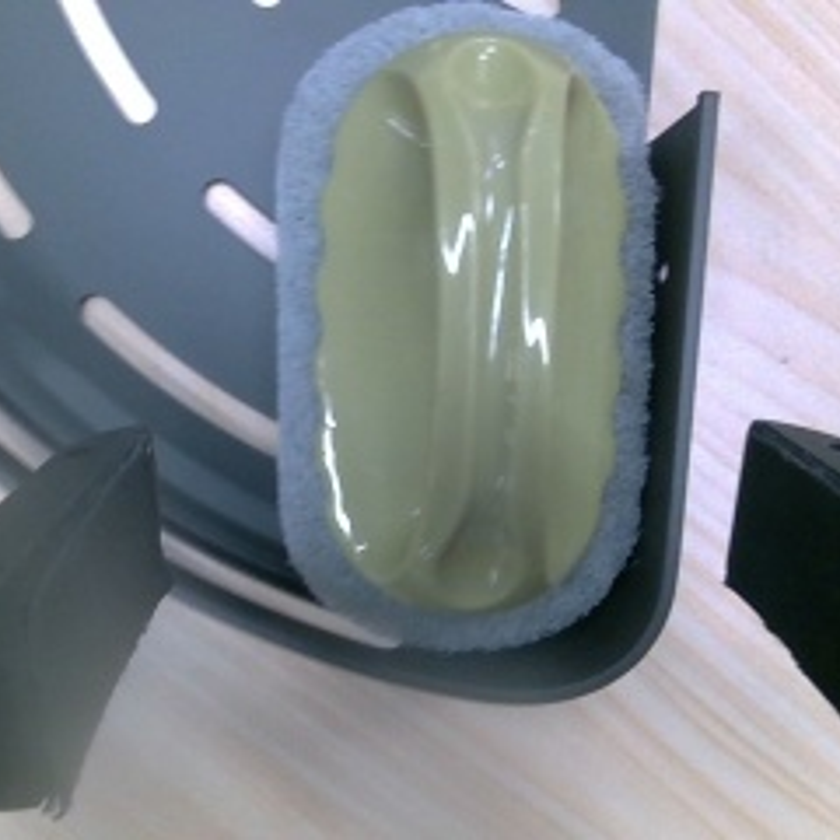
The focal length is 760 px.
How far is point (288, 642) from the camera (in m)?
0.17
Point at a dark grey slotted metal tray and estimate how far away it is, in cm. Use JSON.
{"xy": [127, 243], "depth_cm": 18.1}
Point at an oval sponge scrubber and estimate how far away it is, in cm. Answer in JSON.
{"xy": [467, 194], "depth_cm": 13.7}
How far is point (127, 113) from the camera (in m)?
0.18
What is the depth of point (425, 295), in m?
0.15
